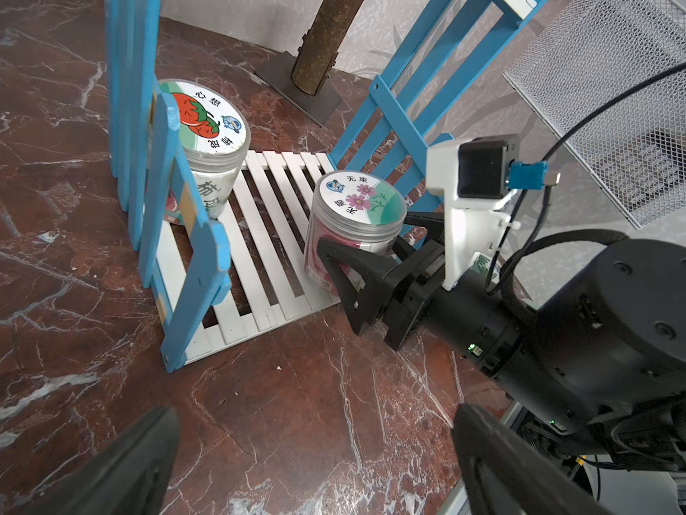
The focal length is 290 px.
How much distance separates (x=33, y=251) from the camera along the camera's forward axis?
200 millimetres

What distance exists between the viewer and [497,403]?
0.427 meters

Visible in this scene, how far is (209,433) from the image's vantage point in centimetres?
21.4

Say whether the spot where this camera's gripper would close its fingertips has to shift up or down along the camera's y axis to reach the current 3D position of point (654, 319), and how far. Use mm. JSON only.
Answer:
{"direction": "up", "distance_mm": 26}

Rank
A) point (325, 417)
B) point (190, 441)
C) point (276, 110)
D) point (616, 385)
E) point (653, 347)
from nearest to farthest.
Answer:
1. point (653, 347)
2. point (616, 385)
3. point (190, 441)
4. point (325, 417)
5. point (276, 110)

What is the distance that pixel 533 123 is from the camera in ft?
2.178

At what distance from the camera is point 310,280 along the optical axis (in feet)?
1.044

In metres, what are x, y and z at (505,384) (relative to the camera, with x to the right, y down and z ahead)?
(0.110, 0.082, 0.211)

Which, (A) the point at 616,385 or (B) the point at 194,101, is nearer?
(A) the point at 616,385

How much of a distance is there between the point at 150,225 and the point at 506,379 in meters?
0.259

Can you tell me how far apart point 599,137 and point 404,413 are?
1.796 ft

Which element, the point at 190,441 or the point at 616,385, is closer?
the point at 616,385

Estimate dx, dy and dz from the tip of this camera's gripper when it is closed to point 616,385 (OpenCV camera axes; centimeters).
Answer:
(14.0, 0.8, 5.8)

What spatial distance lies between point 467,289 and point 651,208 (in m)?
0.488

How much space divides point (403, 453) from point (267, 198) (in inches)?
11.77

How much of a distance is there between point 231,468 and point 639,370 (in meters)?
0.249

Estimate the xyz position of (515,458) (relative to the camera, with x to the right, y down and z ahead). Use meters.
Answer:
(0.041, 0.045, 0.074)

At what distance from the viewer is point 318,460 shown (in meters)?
0.253

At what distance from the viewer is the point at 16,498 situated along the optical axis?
14.6cm

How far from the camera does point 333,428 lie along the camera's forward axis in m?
0.274

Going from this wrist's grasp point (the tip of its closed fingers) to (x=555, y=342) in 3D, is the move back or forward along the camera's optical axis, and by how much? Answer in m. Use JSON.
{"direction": "forward", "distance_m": 0.074}

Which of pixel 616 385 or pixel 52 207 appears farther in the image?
pixel 52 207

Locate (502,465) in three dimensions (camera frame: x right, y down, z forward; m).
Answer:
(0.039, 0.049, 0.077)

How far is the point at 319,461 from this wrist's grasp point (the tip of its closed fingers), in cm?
19.6

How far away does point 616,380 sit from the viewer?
0.151 metres

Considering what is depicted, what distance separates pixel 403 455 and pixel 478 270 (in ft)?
0.654

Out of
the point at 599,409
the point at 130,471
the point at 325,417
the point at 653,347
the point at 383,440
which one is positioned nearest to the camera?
the point at 130,471
